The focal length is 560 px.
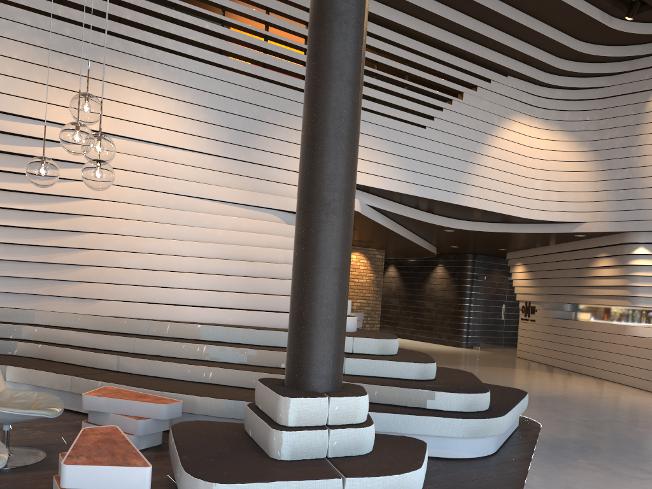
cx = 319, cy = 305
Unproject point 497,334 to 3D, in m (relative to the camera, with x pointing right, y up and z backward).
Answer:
(4.87, -0.80, -15.34)

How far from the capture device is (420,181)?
8.58 meters

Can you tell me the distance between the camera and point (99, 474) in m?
2.86

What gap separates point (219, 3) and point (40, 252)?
3.61 m

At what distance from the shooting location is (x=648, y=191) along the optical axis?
930cm

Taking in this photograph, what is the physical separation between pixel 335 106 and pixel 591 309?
10.3 meters

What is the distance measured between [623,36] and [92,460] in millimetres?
10046

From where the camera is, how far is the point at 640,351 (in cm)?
991

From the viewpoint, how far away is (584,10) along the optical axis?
8.39 m

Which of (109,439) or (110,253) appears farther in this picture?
(110,253)

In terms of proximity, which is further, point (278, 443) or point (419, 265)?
point (419, 265)

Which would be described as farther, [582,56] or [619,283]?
[619,283]

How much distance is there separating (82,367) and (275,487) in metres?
3.73

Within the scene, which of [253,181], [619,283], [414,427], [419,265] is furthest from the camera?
[419,265]

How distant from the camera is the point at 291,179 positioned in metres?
7.35

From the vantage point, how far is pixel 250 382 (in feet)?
17.2

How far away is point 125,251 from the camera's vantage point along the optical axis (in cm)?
635

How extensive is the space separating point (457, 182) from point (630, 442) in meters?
4.79

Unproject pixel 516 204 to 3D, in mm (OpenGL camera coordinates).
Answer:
(3457, 1773, -9839)

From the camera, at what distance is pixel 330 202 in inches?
136

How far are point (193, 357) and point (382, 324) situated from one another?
13.6 m

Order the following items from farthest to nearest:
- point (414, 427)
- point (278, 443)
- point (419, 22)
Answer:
1. point (419, 22)
2. point (414, 427)
3. point (278, 443)

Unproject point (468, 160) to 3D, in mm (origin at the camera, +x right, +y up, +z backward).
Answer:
(2418, 2358, -9122)
